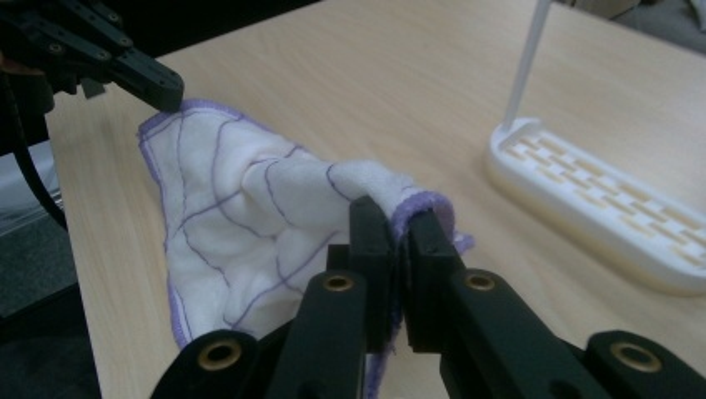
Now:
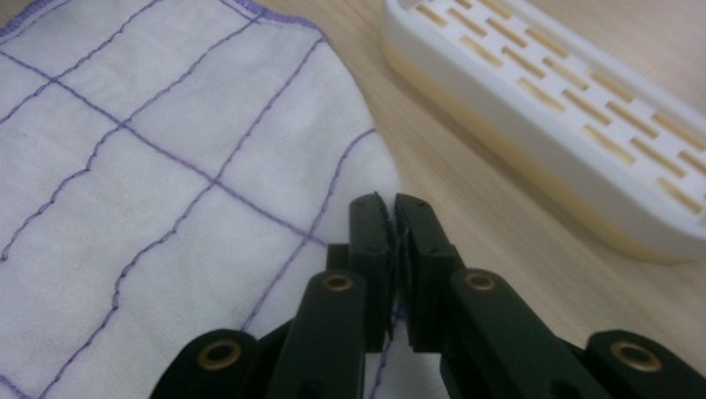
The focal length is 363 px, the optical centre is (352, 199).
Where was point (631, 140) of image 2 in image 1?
[650, 224]
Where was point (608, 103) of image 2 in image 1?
[632, 203]
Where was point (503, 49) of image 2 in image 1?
[561, 173]
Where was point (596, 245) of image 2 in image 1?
[638, 285]
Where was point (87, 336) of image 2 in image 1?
hidden
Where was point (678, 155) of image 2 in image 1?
[680, 232]
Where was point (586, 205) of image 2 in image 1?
[626, 260]
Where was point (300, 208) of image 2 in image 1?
hidden
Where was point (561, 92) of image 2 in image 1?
[602, 197]
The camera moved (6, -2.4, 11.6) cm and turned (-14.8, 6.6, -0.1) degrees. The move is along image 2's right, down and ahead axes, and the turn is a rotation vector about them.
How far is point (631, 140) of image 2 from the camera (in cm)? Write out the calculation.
In image 1: (650, 224)
Lens distortion: small
With the camera's turn undone = (650, 224) rotated by (14.8, -6.6, 0.1) degrees = (590, 132)
Disparity in x = 590 − 631 = -41 px
Pixels from centre = 590 − 352 = 238 px
Depth = (focal length × move right − pixels from centre × move ahead) / disparity = (363 × 6 − 238 × 11.6) / (-41) = (2178 − 2760.8) / (-41) = -582.8 / (-41) = 14.2 cm
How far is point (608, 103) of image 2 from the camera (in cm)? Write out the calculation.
In image 1: (632, 203)
Lens distortion: small
With the camera's turn undone = (632, 203) rotated by (14.8, -6.6, 0.1) degrees = (577, 111)
Disparity in x = 577 − 608 = -31 px
Pixels from centre = 577 − 352 = 225 px
Depth = (focal length × move right − pixels from centre × move ahead) / disparity = (363 × 6 − 225 × 11.6) / (-31) = (2178 − 2610) / (-31) = -432 / (-31) = 13.9 cm
